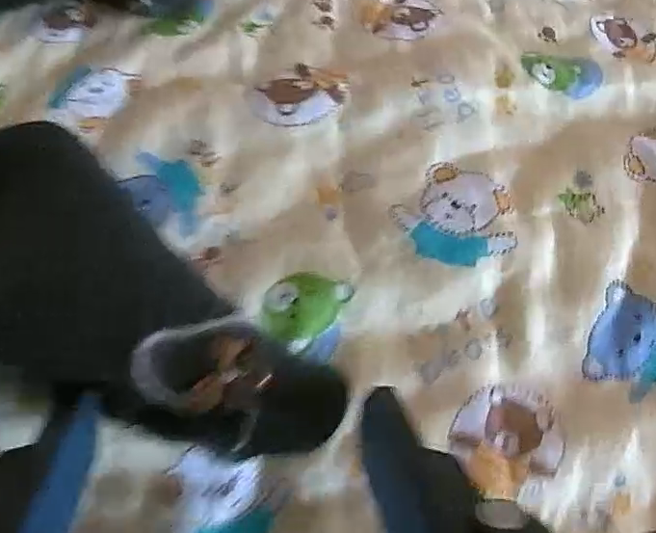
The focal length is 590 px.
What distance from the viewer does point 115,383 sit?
11.8 cm

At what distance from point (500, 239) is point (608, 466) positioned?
69 mm

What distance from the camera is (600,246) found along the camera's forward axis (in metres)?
0.157

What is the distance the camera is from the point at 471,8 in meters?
0.203

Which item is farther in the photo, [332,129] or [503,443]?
[332,129]

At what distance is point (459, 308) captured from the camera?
155 mm

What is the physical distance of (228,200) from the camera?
0.173 meters

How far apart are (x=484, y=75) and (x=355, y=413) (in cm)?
11.4

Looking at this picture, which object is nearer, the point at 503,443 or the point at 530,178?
the point at 503,443

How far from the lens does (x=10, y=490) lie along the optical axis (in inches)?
2.97

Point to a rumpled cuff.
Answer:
(244, 381)

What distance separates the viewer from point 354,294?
0.159 meters

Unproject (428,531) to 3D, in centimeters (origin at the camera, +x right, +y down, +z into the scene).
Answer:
(1.6, 3.9, 8.1)

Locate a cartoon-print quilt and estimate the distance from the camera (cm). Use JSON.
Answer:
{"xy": [521, 150], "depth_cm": 17.1}

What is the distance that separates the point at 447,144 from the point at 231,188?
0.066 metres

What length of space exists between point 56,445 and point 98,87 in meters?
0.148

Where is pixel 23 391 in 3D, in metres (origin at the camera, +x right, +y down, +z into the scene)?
(-0.085, 0.037, 0.150)

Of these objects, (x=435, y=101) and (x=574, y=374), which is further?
(x=435, y=101)

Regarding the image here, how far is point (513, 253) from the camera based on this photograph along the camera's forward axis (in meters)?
0.159
